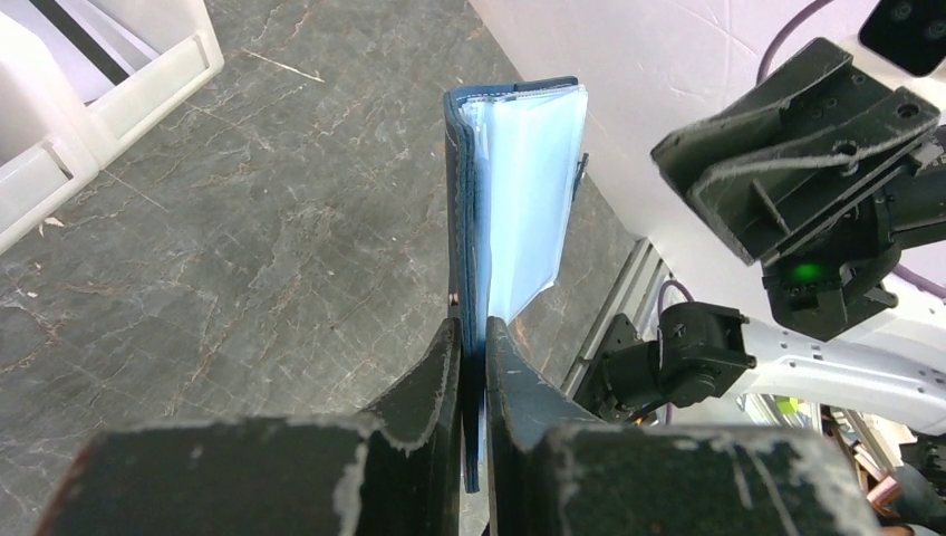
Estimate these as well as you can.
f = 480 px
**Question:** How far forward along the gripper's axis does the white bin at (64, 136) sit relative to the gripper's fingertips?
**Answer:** Around 11.8 centimetres

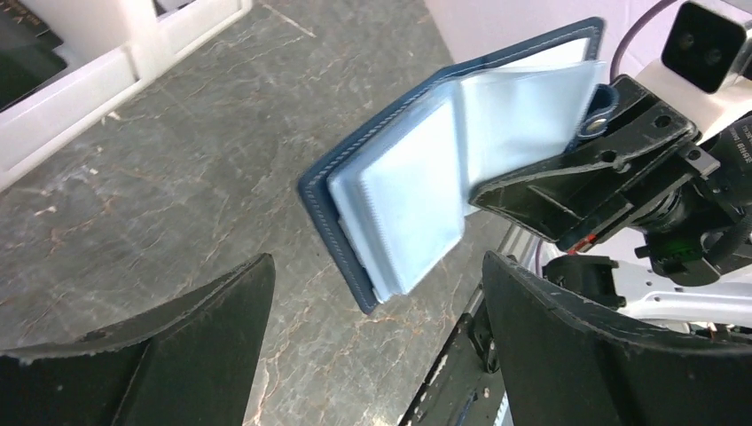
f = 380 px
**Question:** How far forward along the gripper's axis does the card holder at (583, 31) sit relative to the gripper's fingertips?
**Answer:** Around 8.0 centimetres

